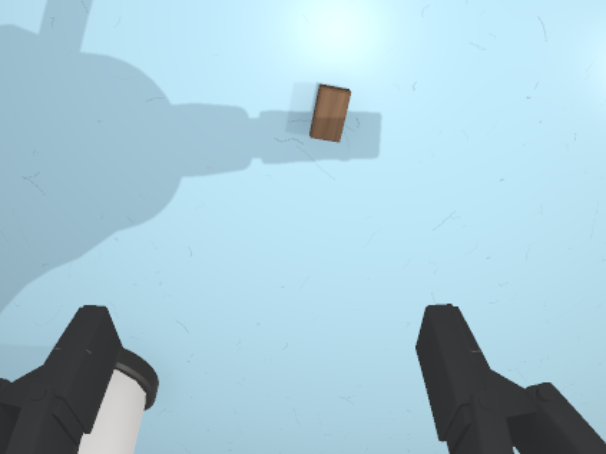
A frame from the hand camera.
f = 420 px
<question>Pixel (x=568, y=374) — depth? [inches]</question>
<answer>Looks like 15.6 in.</answer>
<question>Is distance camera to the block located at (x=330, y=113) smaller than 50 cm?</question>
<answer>Yes.</answer>
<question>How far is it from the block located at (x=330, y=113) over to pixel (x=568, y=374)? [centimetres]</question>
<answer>roughly 41.4 cm</answer>
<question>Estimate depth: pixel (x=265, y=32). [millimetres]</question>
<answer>It's about 202 mm away.</answer>
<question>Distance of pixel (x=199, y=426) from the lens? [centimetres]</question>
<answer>Roughly 40.0 cm from the viewpoint.</answer>
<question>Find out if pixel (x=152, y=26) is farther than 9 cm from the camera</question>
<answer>Yes.</answer>
